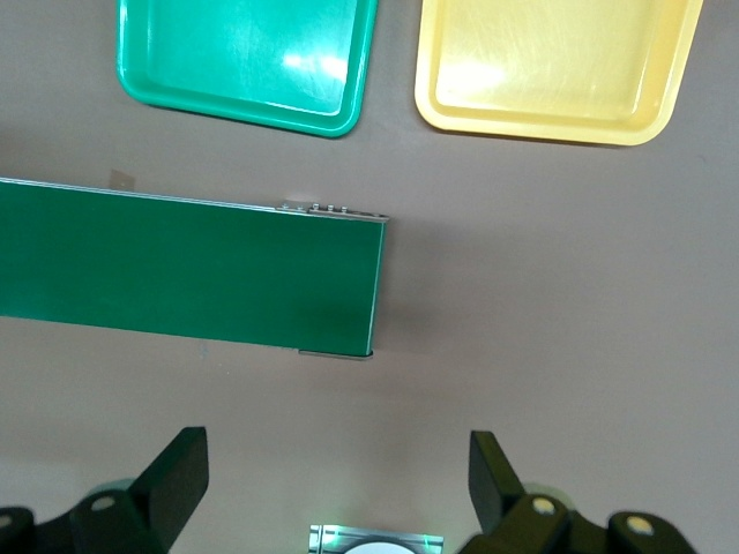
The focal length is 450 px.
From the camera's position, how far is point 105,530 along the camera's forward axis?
96 mm

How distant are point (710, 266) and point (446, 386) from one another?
34.8 centimetres

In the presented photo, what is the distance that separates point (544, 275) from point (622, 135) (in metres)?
0.171

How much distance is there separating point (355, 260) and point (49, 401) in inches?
18.91

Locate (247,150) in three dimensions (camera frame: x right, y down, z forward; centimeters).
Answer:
(-13.9, -14.3, 49.8)

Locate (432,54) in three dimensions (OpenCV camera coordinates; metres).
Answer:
(0.060, -0.226, 0.447)

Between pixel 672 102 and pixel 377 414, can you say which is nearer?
pixel 672 102

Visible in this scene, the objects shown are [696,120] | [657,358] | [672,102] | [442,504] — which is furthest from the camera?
[442,504]

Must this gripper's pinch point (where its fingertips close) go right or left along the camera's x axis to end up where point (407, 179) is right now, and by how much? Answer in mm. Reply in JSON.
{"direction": "right", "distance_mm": 50}

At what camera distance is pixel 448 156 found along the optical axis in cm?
49.5

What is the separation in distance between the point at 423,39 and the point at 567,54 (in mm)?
154

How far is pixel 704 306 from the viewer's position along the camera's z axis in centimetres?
54.1

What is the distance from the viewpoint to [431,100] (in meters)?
0.459

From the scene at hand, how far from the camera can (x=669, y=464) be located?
2.000 ft

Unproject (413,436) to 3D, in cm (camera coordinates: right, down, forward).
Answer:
(5.6, 21.5, 60.5)

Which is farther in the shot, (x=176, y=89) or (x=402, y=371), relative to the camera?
(x=402, y=371)

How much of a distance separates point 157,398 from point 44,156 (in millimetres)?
326

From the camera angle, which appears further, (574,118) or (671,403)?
(671,403)

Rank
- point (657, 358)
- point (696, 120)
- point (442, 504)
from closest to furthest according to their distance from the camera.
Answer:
point (696, 120) → point (657, 358) → point (442, 504)

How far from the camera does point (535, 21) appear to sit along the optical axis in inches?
17.83

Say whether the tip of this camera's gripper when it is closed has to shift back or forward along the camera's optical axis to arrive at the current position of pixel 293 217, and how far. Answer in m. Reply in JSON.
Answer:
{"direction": "forward", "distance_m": 0.285}

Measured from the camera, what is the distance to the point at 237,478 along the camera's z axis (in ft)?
2.076

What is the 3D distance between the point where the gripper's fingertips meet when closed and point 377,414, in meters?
0.449

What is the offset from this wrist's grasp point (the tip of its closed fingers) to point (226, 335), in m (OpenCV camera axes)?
(-0.148, 0.002, 0.323)

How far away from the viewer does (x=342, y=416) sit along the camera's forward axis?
0.598 m

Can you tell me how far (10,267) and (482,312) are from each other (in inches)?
20.74

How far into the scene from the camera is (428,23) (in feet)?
1.432
